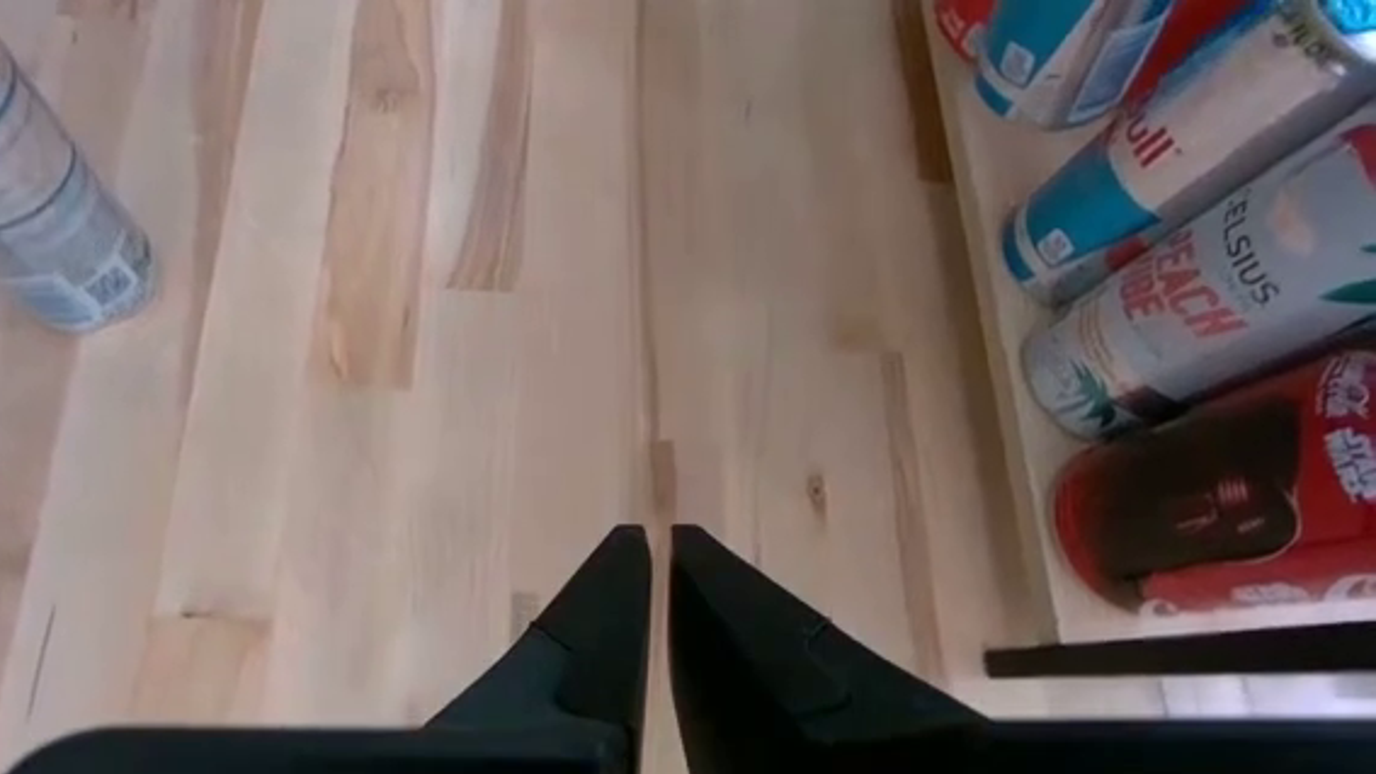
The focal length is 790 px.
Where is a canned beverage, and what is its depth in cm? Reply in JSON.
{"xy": [1255, 282], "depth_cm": 21.8}
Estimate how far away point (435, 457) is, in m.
0.320
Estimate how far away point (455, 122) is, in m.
0.372
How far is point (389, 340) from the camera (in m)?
0.334
